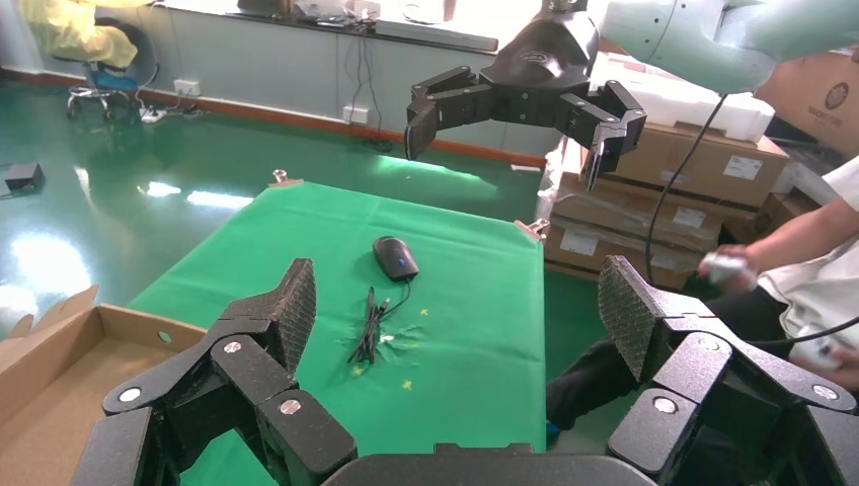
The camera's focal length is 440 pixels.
- Estimate depth: the mouse.
(a) 128.1 centimeters
(b) 74.2 centimeters
- (b)
- gripper aperture needed for the mouse?
(a) 6.0 centimeters
(b) 2.7 centimeters
(c) 8.9 centimeters
(d) 4.0 centimeters
- (a)
- How long would a straight line from the box seen at 70,356 to the mouse seen at 395,257 be?
(a) 95.1 centimeters
(b) 44.8 centimeters
- (b)
